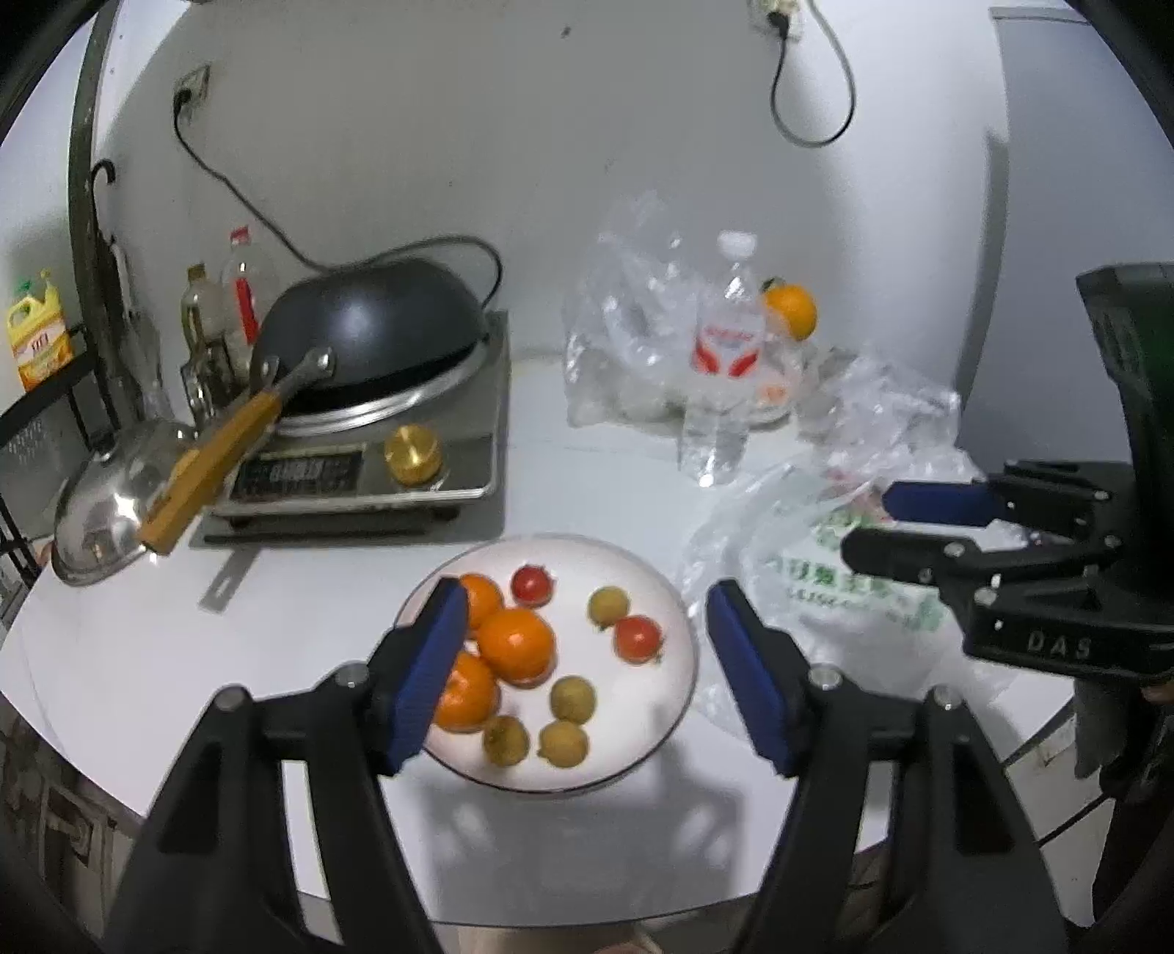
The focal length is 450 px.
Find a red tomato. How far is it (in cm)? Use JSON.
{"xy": [637, 637], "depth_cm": 24.6}
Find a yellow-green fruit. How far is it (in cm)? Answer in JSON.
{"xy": [572, 697], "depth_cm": 21.0}
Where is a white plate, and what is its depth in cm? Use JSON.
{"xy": [642, 707], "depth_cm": 22.4}
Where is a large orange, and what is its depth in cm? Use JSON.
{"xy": [515, 641], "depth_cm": 21.8}
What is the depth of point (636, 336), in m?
0.432
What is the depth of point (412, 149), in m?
0.498
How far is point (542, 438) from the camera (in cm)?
48.6
